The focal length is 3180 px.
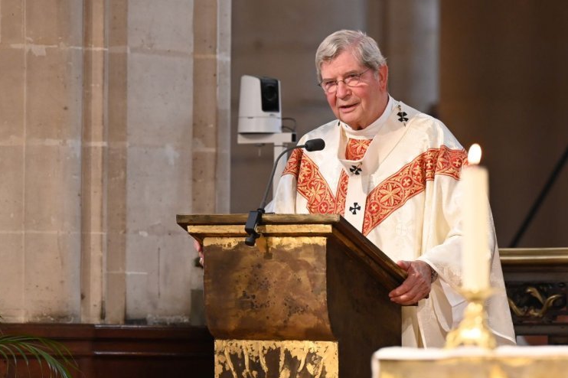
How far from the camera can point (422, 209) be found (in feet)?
35.6

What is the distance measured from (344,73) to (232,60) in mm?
13985

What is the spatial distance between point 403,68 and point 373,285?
1614 centimetres

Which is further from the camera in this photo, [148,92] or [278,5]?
[278,5]

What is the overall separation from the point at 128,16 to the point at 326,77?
2769mm

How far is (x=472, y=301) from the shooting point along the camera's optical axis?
223 inches

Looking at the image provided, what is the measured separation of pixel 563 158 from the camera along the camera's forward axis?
25237 millimetres

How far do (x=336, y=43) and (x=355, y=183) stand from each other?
82 cm

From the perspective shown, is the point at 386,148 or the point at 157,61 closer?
the point at 386,148

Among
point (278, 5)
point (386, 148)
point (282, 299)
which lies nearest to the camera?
point (282, 299)

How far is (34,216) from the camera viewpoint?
12773 millimetres

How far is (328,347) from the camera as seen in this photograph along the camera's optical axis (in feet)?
30.0

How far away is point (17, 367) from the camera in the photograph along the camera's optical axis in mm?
12339

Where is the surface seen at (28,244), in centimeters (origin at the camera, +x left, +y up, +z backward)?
(102, -22, -1274)

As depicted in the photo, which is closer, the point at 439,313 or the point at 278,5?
the point at 439,313

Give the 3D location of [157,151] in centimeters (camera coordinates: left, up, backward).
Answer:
(53, 16, -1322)

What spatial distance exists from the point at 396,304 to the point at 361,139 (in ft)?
3.93

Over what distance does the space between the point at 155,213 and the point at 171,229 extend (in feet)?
0.39

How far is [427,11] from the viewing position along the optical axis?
26.1 metres

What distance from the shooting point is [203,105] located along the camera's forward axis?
534 inches

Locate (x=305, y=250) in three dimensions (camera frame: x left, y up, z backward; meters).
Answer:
(-0.06, -0.18, -9.03)

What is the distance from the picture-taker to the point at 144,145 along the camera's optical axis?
13164 millimetres

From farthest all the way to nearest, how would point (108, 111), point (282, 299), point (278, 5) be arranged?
point (278, 5)
point (108, 111)
point (282, 299)
